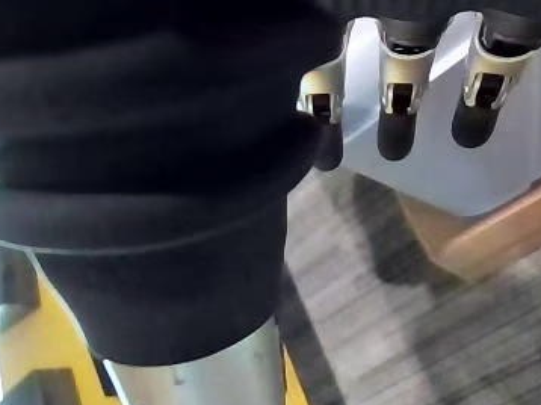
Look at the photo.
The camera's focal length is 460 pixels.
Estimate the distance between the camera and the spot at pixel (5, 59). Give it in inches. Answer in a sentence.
The estimated depth of the spot at pixel (5, 59) from the camera is 1.9 inches.

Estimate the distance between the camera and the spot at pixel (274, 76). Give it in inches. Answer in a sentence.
The estimated depth of the spot at pixel (274, 76) from the camera is 2.2 inches.

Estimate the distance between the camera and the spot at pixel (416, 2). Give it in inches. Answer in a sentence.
The estimated depth of the spot at pixel (416, 2) from the camera is 2.5 inches.

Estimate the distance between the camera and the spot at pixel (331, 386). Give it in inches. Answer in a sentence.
The estimated depth of the spot at pixel (331, 386) from the camera is 25.0 inches.

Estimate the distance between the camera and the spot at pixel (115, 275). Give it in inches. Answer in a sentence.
The estimated depth of the spot at pixel (115, 275) from the camera is 2.5 inches.

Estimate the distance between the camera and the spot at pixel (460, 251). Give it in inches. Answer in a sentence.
The estimated depth of the spot at pixel (460, 251) from the camera is 17.3 inches.

